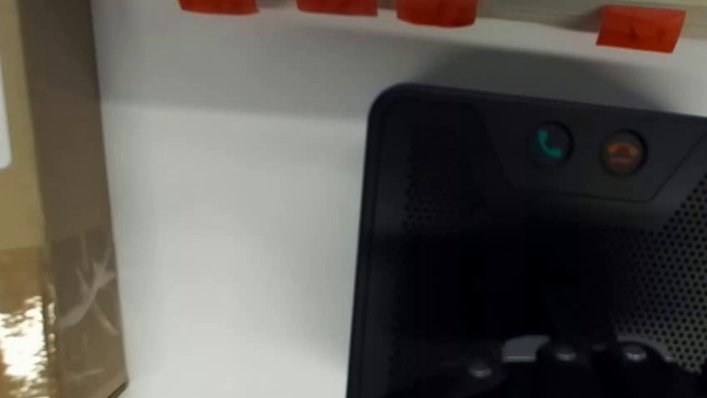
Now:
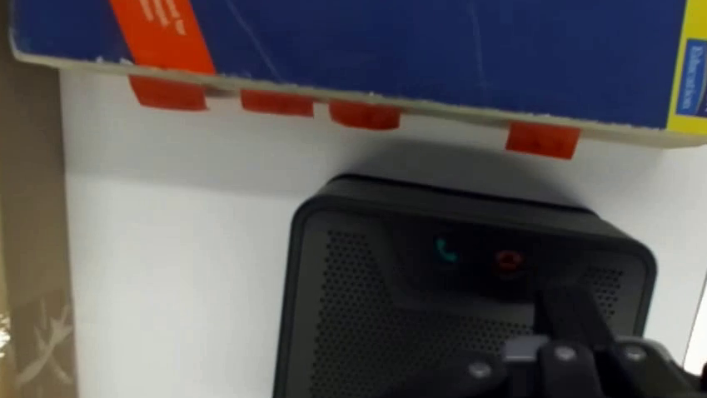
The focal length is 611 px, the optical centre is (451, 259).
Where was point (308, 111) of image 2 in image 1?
[371, 10]
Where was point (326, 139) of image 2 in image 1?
[392, 44]
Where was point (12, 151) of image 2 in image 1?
[43, 63]
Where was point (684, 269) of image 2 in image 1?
out of view
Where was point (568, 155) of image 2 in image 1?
[669, 49]
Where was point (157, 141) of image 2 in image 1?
[200, 60]
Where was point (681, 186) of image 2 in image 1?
out of view
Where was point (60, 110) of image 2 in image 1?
[92, 27]
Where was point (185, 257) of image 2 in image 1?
[234, 192]
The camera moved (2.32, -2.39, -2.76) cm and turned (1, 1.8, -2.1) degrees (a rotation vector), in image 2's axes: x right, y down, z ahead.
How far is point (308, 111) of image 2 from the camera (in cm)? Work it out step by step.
Same point in image 1: (371, 10)
Lens distortion: small
Without the rotation = (371, 10) rotated by (-1, -1.8, 2.1) degrees = (361, 18)
Disparity in y = 18 - 111 = -93 px
Pixels from centre = 18 - 259 = -241 px
Depth = (focal length × move down - pixels from centre × move ahead) / disparity = (611 × (-2.39) - (-241) × (-2.76)) / (-93) = (-1460.29 - 665.16) / (-93) = -2125.45 / (-93) = 22.9 cm
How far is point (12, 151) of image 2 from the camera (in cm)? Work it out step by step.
Same point in image 1: (43, 63)
Lens distortion: small
Without the rotation = (43, 63) rotated by (-1, -1.8, 2.1) degrees = (25, 55)
Disparity in y = 55 - 151 = -96 px
Pixels from centre = 55 - 259 = -204 px
Depth = (focal length × move down - pixels from centre × move ahead) / disparity = (611 × (-2.39) - (-204) × (-2.76)) / (-96) = (-1460.29 - 563.04) / (-96) = -2023.33 / (-96) = 21.1 cm
